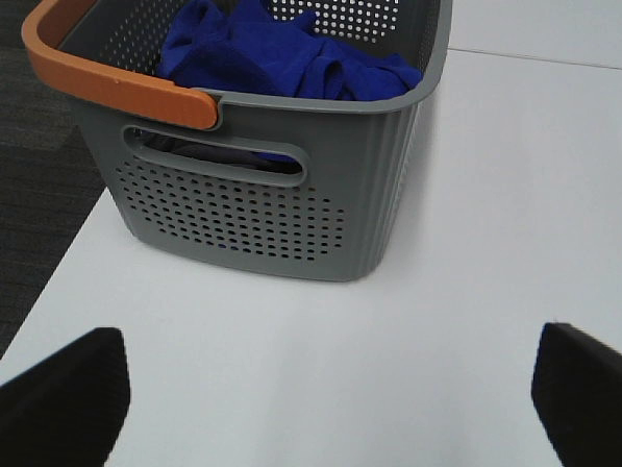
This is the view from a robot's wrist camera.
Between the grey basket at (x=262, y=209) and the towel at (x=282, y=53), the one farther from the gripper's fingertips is the towel.
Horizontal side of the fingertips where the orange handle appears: left
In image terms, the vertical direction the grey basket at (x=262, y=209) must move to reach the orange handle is up.
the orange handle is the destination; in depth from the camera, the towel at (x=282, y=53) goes closer
